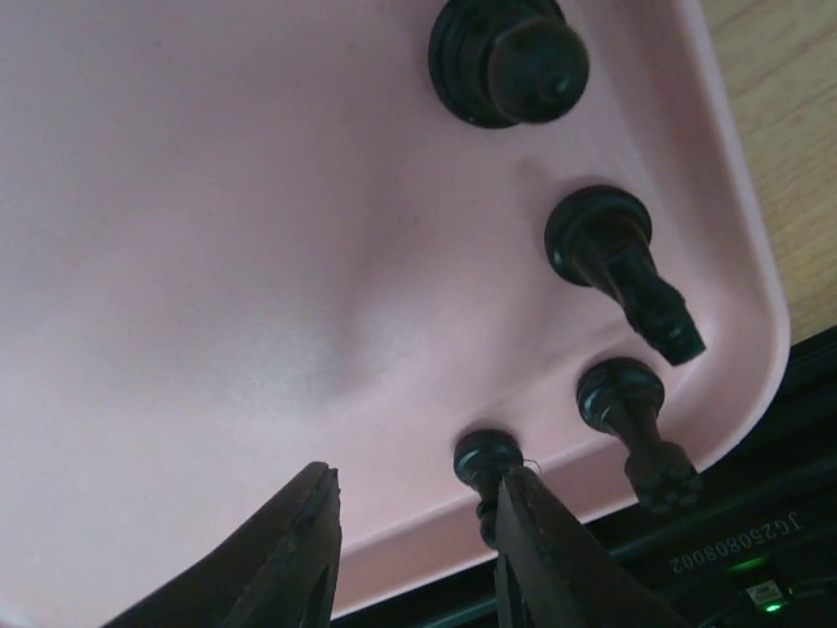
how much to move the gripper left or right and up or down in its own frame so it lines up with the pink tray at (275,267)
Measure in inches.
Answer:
left: 1.1 inches; up: 1.5 inches
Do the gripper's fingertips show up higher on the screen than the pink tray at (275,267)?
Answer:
no
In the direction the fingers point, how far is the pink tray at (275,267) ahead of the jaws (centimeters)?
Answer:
1.6 centimeters
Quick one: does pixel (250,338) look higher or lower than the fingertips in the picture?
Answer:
higher
